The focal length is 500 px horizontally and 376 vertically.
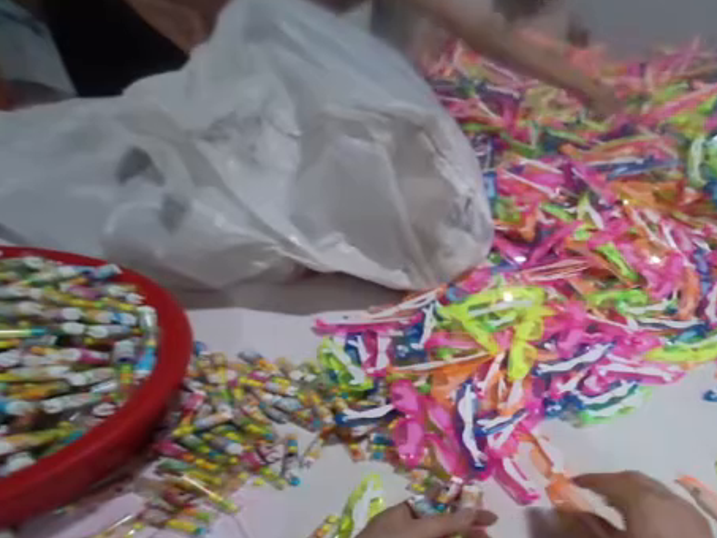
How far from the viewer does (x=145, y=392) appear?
417 mm

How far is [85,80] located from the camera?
128.9 cm

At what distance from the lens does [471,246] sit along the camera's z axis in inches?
28.24

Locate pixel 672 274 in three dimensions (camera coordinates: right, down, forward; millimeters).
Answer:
(466, -5, 686)

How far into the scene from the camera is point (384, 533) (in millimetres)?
285

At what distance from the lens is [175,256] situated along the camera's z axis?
2.011 feet

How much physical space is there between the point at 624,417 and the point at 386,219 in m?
0.409

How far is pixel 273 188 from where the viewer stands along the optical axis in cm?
68.4

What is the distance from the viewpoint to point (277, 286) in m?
0.707

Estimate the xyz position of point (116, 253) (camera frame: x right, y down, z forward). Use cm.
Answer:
(-28.2, -0.9, 75.4)

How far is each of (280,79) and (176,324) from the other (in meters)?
0.449

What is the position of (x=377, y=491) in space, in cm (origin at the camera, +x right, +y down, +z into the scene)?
(0.8, 24.7, 39.0)

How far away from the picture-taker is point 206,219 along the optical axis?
0.588m

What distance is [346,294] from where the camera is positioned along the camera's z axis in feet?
2.313
